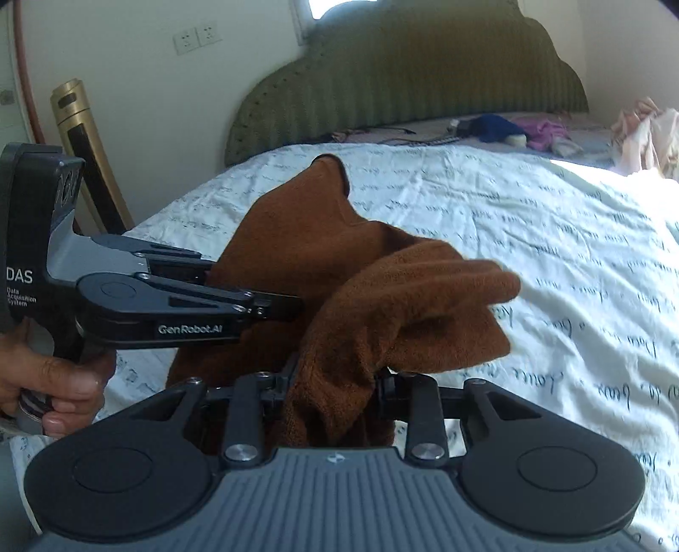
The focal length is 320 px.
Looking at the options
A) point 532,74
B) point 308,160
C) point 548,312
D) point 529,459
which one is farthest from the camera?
point 532,74

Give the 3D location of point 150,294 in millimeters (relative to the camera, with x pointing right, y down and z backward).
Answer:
(-79, 4, -118)

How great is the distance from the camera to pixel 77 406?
0.434ft

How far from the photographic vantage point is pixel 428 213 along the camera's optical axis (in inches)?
17.47

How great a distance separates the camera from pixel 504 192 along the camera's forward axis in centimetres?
45.1

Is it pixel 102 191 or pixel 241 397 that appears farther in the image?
pixel 102 191

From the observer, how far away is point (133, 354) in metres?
0.310

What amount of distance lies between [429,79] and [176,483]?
1.436 m

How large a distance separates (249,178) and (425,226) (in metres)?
0.433

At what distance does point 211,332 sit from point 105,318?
0.158ft

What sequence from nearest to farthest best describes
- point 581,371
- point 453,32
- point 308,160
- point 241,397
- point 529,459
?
1. point 529,459
2. point 241,397
3. point 581,371
4. point 308,160
5. point 453,32

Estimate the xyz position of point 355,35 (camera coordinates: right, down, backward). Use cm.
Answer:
(7.1, -93.6, -92.3)

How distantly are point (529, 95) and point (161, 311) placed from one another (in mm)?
1852

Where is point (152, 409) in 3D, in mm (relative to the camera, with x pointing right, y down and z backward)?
(-47, 32, -67)

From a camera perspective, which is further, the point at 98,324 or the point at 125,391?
the point at 125,391

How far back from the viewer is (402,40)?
3.169 ft

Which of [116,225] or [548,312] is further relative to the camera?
[116,225]

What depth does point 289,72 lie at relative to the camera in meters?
0.960

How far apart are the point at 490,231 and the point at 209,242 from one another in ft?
1.387

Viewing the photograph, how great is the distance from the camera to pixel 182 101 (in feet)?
3.053

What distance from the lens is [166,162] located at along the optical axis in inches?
40.63

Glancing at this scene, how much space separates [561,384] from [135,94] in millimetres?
1376

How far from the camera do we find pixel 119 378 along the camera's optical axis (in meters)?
0.280
